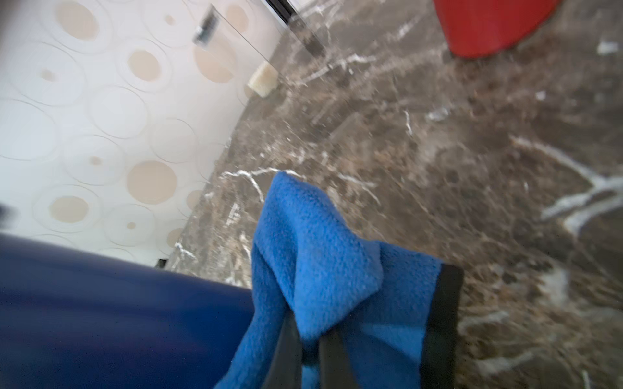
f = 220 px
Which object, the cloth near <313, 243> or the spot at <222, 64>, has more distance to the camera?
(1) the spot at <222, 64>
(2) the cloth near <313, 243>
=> (1)
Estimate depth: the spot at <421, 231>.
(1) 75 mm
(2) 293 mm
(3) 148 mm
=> (3)
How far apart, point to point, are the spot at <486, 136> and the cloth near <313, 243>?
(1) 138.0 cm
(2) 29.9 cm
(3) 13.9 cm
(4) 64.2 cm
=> (3)
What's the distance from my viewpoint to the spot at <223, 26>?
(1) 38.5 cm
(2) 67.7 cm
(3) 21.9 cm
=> (1)
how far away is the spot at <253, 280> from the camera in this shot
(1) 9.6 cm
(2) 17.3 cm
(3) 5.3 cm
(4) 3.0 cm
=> (1)
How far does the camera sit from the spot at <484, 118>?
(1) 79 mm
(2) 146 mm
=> (2)
